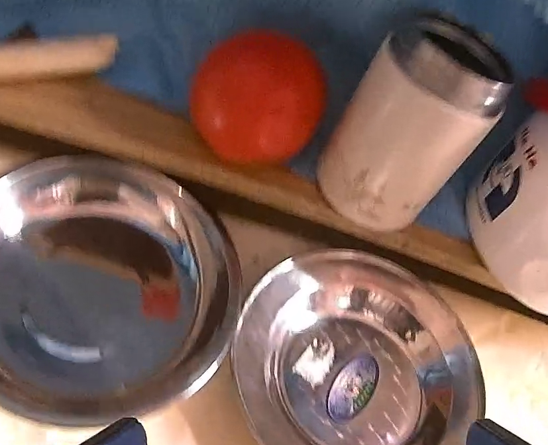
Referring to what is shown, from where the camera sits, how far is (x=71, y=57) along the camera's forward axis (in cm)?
25.4

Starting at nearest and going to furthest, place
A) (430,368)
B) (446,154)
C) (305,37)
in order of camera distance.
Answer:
1. (446,154)
2. (305,37)
3. (430,368)

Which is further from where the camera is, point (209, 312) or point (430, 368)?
point (430, 368)

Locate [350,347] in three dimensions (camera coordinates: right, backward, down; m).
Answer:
(0.046, -0.290, 0.075)

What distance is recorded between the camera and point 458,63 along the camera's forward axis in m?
0.193

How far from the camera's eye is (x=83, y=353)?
0.233 m

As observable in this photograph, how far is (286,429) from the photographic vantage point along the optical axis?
0.792 ft

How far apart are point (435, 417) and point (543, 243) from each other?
123mm

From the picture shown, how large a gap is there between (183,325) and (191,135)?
0.102 metres

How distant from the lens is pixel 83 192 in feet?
0.906

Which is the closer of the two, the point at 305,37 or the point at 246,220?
the point at 305,37

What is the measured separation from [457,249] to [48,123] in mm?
245

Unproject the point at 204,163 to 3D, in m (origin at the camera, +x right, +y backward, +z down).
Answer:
(-0.037, -0.261, -0.031)

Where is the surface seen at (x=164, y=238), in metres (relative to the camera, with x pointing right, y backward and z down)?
(-0.062, -0.278, 0.008)

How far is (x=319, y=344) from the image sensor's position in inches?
11.19

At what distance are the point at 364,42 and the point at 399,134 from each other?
59mm

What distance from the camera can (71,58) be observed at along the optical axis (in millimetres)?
254

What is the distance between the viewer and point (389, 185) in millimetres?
240

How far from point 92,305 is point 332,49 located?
18.4cm

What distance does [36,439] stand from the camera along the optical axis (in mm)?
203

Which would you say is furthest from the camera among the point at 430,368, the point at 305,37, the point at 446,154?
the point at 430,368

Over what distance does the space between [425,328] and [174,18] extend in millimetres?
246

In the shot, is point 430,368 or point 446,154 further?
point 430,368
